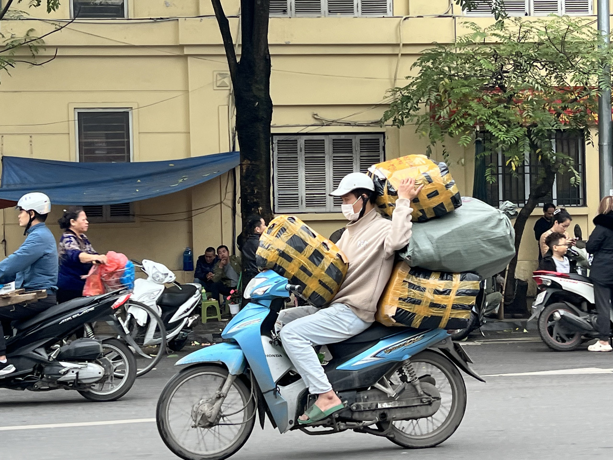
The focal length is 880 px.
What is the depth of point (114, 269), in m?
8.562
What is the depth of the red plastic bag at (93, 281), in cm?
862.5
